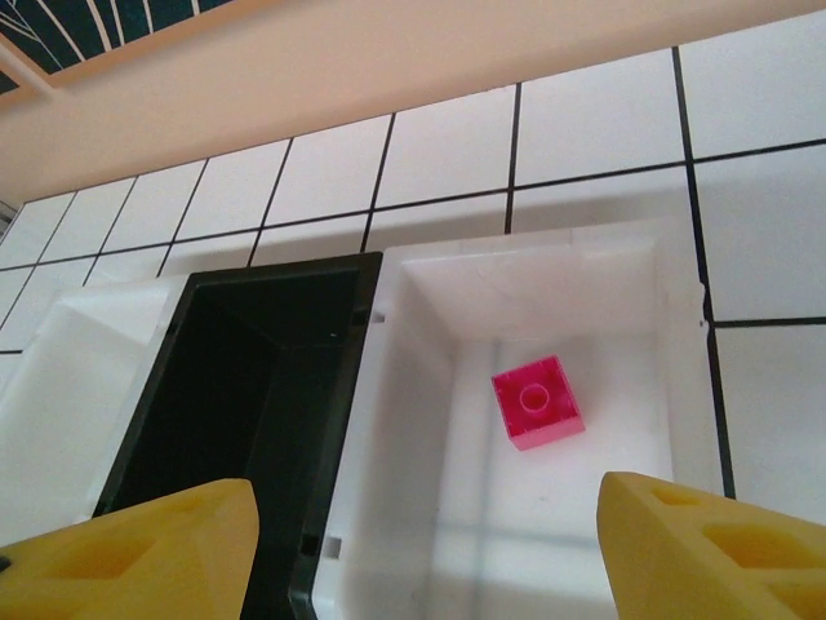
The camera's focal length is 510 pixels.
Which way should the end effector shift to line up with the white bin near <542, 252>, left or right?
To center on the white bin near <542, 252>, the arm must translate right.
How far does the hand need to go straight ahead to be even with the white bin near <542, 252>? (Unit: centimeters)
Only counting the approach direction, the white bin near <542, 252> is forward of the fingertip plane by 12.0 cm.
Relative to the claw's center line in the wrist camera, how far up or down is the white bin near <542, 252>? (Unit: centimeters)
The gripper-frame vertical offset from the gripper line to the white bin near <542, 252> comes out to 0.6 cm up.
